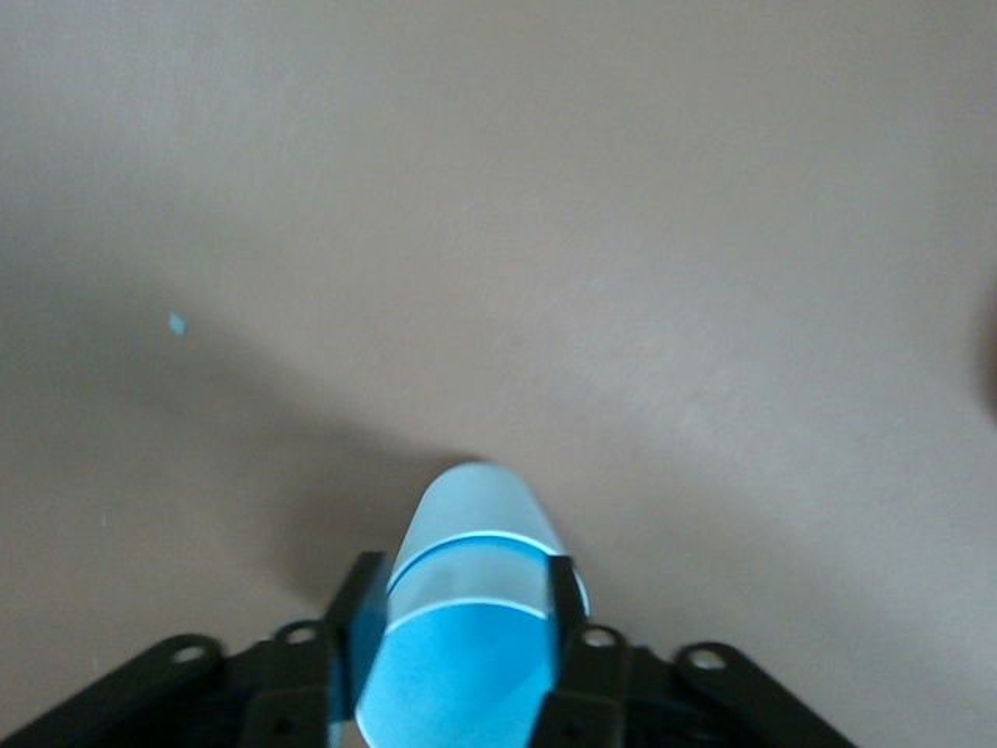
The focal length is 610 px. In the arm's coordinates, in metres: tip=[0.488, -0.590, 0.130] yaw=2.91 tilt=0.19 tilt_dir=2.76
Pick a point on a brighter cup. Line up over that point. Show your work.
Brighter cup: pixel (466, 692)
Where the gripper would land: (464, 606)
Offset right in the picture: about -0.001 m
Offset up in the picture: about -0.022 m
Picture right, in the arm's axes = (cos(yaw), sin(yaw)) = (cos(2.91), sin(2.91)) = (-0.973, 0.230)
Picture up, in the arm's axes = (-sin(yaw), cos(yaw)) = (-0.230, -0.973)
Move = offset right * picture right + offset up * picture up = -0.001 * (-0.973, 0.230) + (-0.022) * (-0.230, -0.973) = (0.006, 0.021) m
Goal = tip + move = (0.488, -0.590) + (0.006, 0.021) = (0.494, -0.569) m
Length of the move = sqrt(0.006^2 + 0.021^2) = 0.022 m
Lined up already (within 0.02 m)? 0.022 >= 0.02, so no
